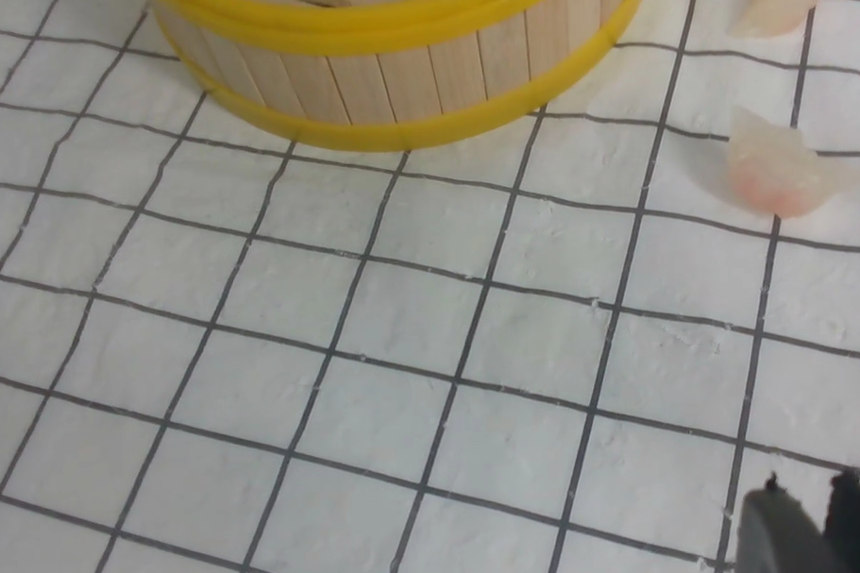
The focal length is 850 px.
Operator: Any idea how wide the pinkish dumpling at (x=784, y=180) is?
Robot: 3.9 centimetres
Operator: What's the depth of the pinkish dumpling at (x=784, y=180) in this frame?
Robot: 29.6 centimetres
